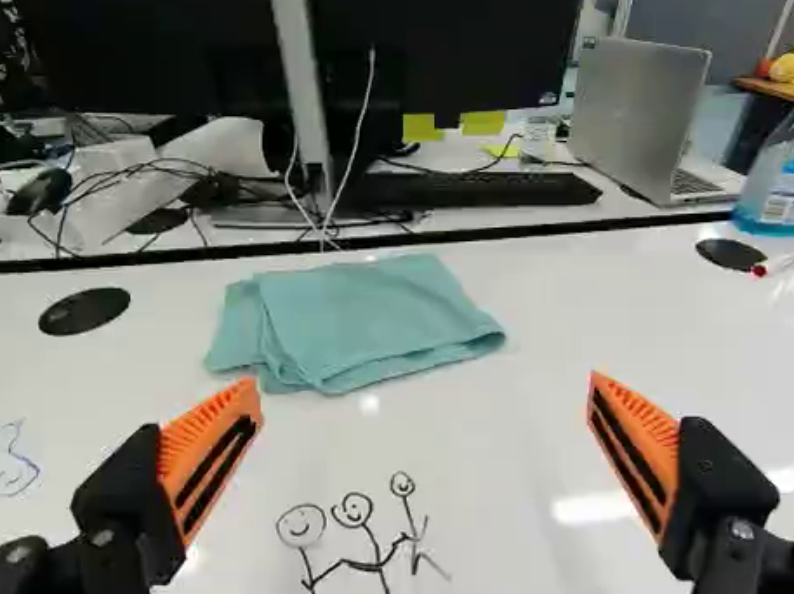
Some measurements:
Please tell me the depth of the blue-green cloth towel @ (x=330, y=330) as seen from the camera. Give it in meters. 0.41 meters from the camera.
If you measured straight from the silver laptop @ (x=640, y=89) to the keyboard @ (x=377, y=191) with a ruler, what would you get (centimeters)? It comes to 46 centimeters.
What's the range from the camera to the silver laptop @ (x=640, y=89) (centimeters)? Depth: 68 centimeters.
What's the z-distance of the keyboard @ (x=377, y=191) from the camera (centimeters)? Maybe 66 centimeters.
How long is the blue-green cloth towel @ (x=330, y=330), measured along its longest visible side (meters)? About 0.28 meters.
